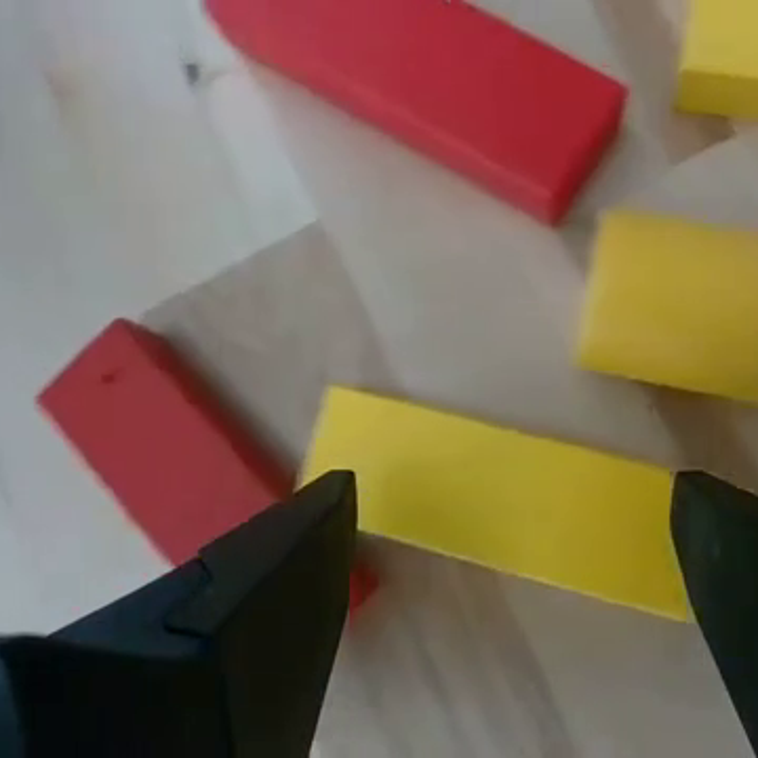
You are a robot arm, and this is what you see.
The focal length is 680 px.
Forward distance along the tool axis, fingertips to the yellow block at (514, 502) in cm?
1.1 cm.
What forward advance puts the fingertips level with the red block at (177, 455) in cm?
2.1 cm.
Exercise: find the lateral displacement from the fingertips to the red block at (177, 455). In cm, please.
Left: 6.4 cm.
